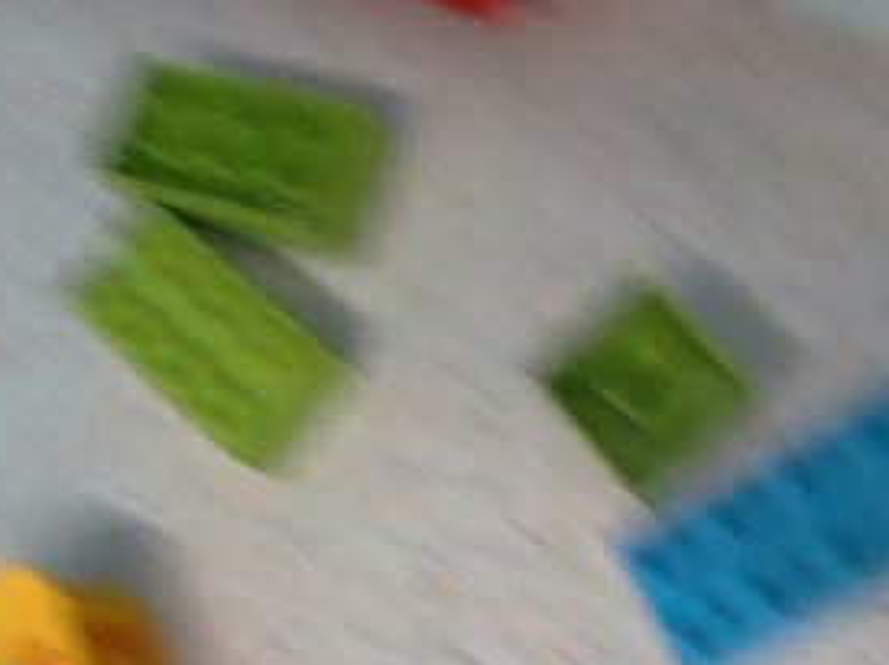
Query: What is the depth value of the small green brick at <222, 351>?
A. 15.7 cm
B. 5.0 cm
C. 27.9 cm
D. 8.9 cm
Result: C
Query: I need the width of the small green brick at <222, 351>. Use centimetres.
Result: 3.0 cm.
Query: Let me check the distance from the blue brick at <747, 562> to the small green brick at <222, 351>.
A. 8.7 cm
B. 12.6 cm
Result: B
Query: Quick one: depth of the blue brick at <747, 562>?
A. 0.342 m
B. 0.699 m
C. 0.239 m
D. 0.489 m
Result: C
